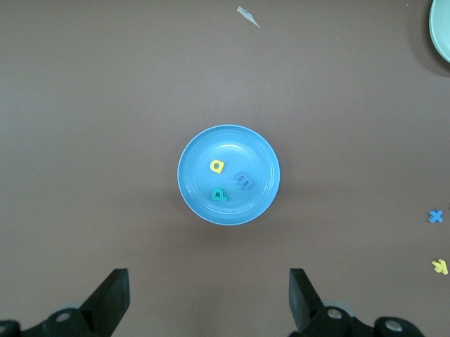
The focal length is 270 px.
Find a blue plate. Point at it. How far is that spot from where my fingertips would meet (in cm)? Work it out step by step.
Where the fingertips would meet: pixel (210, 274), depth ≈ 16.4 cm
Blue plate: pixel (230, 193), depth ≈ 55.2 cm
Forward = object depth - fingertip depth = 55.2 - 16.4 = 38.8 cm
Right of the fingertips ≈ 1.7 cm
Down from the fingertips ≈ -1.8 cm
Distance = sqrt(forward^2 + right^2 + down^2) = sqrt(38.8^2 + 1.7^2 + (-1.8)^2) = 38.9 cm
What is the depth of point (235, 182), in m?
0.549
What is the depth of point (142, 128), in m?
0.545
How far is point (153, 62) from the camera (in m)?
0.527
